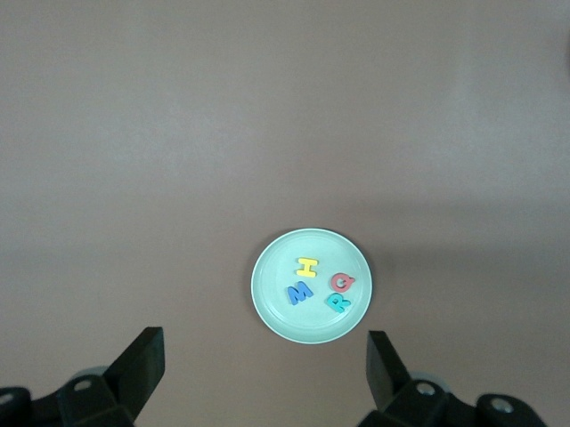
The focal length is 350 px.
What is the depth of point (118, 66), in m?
0.55
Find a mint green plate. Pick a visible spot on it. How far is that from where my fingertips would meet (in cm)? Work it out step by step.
Where the fingertips would meet: pixel (266, 347), depth ≈ 16.4 cm
Mint green plate: pixel (309, 320), depth ≈ 59.7 cm
Ahead = object depth - fingertip depth = 59.7 - 16.4 = 43.3 cm
Right of the fingertips ≈ 4.8 cm
Down from the fingertips ≈ 11.7 cm
Total distance = √(ahead² + right² + down²) = √(43.3² + 4.8² + 11.7²) = 45.1 cm
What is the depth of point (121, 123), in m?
0.56
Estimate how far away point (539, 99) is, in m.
0.55
